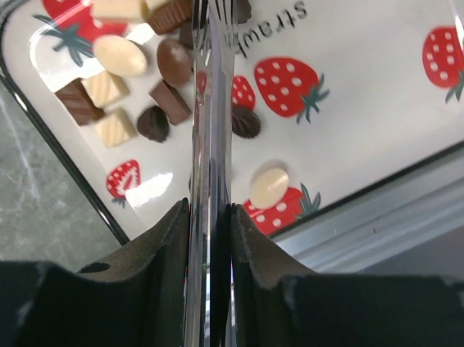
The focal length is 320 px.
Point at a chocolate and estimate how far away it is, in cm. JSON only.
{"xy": [73, 95], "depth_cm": 24.7}
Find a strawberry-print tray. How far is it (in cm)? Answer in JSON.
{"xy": [361, 70], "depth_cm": 26.2}
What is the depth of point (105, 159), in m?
0.279
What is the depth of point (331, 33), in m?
0.252
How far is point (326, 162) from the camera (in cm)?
28.6
